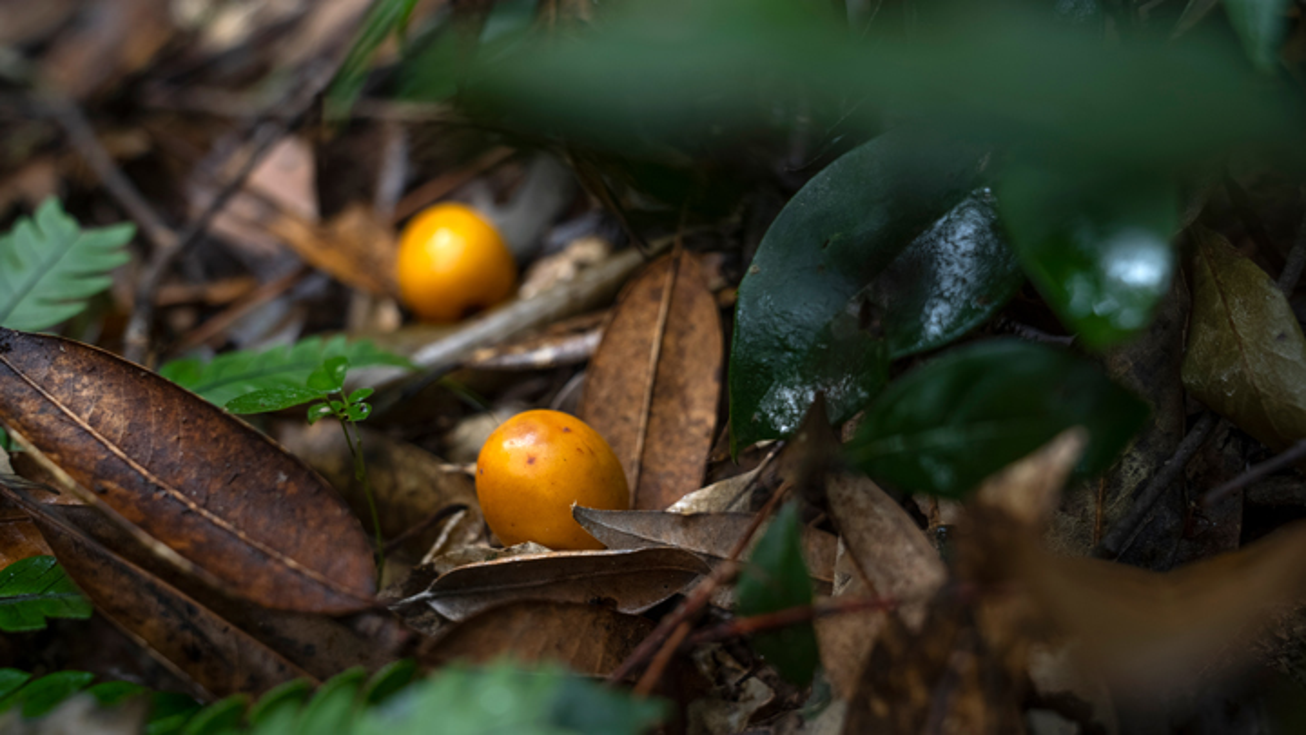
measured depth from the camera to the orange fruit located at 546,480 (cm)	23.8
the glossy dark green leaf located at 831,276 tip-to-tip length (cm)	8.0
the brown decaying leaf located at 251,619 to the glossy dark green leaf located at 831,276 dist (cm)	14.5
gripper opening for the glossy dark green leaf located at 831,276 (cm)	3.2
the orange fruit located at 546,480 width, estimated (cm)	3.3
